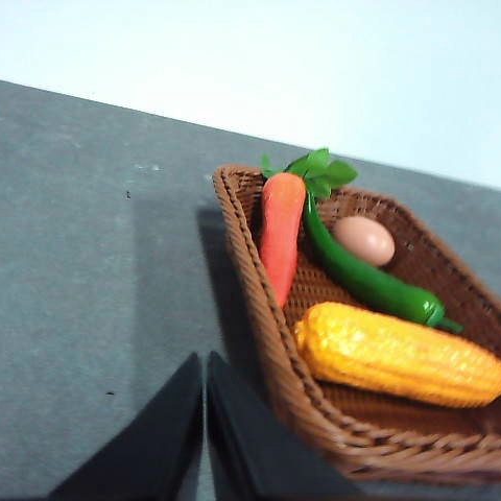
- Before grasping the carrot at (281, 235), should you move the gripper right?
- yes
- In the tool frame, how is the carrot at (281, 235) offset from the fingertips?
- The TCP reaches the carrot at (281, 235) after a tool-frame translation of 5.8cm right, 4.6cm down and 24.4cm forward.
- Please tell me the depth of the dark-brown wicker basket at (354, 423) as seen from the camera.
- The dark-brown wicker basket at (354, 423) is at a depth of 20.2cm.
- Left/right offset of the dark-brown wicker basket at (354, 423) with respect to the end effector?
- For the fingers to line up with the dark-brown wicker basket at (354, 423), the hand should shift 6.2cm right.
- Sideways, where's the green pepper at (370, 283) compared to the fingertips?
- Measured left/right from the fingertips, the green pepper at (370, 283) sits 12.9cm right.
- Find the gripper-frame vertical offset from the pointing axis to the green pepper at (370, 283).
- The gripper's vertical error to the green pepper at (370, 283), expressed in its own frame, is 8.4cm down.
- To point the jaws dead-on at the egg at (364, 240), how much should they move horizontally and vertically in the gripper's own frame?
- Aligning the claw with the egg at (364, 240) in gripper coordinates takes 14.0cm right and 6.7cm down.
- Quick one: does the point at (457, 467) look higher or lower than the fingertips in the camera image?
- In the camera image, the point at (457, 467) appears lower than the fingertips.
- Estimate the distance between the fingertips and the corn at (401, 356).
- The corn at (401, 356) lies roughly 19.4cm from the fingertips.
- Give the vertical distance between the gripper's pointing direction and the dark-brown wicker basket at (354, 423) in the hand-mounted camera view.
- According to the wrist camera, the dark-brown wicker basket at (354, 423) sits relative to the claw's center line at 6.8cm down.
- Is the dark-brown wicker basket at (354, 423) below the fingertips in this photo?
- Yes.
